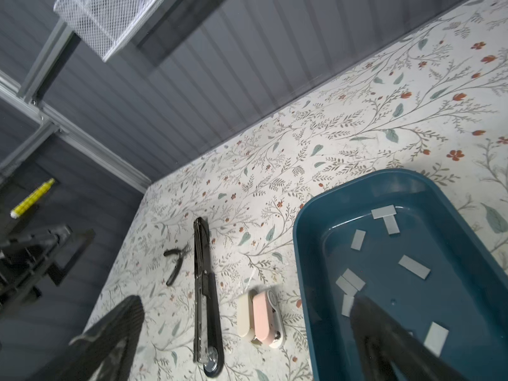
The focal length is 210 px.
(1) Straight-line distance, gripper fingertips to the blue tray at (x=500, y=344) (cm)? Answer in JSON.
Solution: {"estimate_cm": 24.5}
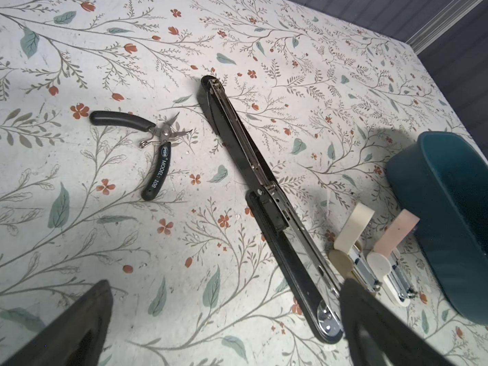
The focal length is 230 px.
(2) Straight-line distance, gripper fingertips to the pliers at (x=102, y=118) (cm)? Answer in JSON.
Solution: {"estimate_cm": 19.4}
